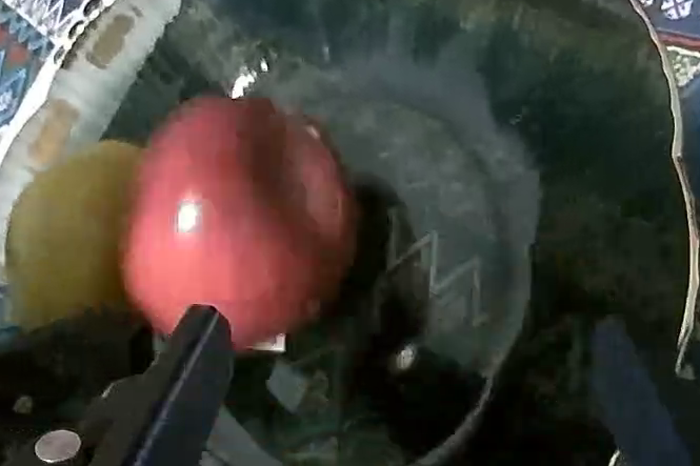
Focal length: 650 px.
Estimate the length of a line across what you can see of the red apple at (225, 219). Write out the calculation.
True size ≈ 6.0 cm
Opposite edges: (133, 203), (354, 242)
Size in pixels = √((354 − 133)² + (242 − 203)²) = 224 px
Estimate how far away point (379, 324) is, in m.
0.19
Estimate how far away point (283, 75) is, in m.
0.24
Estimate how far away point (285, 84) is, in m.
0.24
